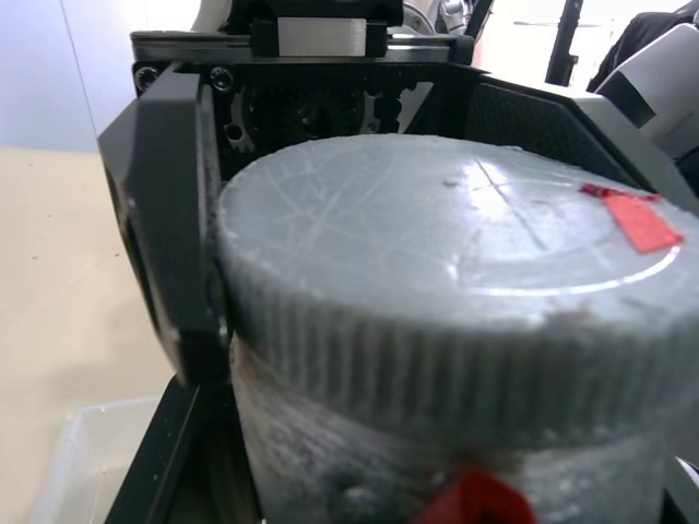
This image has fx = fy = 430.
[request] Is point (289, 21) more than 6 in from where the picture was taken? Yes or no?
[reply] no
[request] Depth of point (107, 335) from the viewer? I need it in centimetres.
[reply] 34.5 cm
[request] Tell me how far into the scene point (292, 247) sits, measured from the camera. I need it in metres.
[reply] 0.060 m
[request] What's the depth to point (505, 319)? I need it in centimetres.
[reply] 4.8 cm
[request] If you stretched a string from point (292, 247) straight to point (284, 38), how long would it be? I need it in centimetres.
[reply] 6.1 cm
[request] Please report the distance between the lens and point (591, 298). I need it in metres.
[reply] 0.050 m
